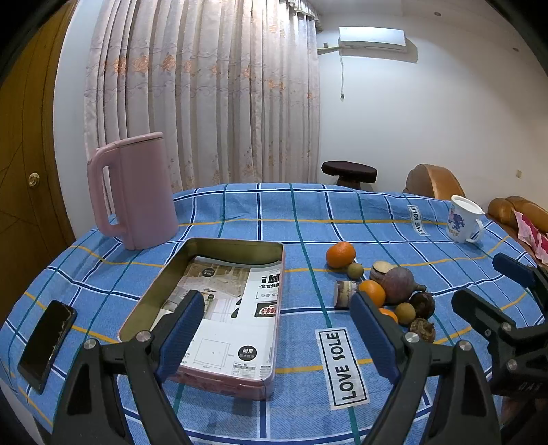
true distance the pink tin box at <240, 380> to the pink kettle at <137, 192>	344 mm.
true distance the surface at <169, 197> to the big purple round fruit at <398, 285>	421 mm.
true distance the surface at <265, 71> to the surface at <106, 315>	1804 mm.
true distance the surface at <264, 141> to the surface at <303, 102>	863 mm.
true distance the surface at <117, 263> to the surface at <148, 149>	213 mm.
